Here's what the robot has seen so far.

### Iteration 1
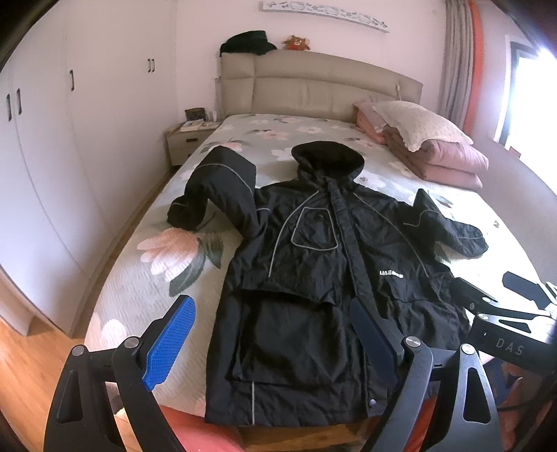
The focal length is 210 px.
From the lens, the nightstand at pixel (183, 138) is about 1.610 m away.
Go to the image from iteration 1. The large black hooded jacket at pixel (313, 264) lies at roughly 0.426 m from the camera.
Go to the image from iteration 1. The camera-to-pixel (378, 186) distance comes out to 0.756 m.

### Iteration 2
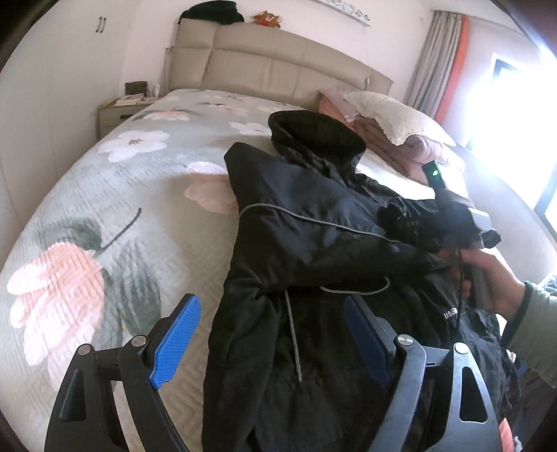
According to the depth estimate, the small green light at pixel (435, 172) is 0.222 m from the camera.
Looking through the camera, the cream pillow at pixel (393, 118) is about 0.861 m away.
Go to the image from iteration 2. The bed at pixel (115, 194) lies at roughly 0.253 m from the camera.
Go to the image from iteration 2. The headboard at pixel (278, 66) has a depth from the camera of 1.231 m.
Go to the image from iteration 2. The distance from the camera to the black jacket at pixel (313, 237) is 0.227 m.
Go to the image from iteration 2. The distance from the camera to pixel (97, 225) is 0.204 m.
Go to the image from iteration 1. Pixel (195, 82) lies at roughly 1.585 m from the camera.
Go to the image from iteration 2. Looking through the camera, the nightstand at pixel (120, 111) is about 1.002 m away.
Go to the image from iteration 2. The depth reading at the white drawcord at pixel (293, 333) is 0.167 m.
